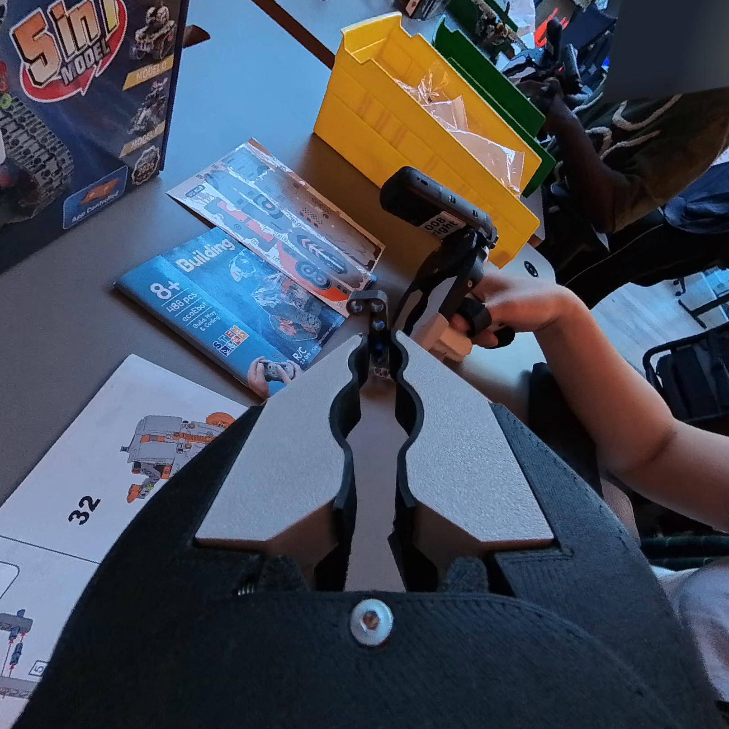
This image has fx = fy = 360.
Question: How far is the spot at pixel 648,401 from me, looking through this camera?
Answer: It's about 386 millimetres away.

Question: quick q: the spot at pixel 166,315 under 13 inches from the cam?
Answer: Yes

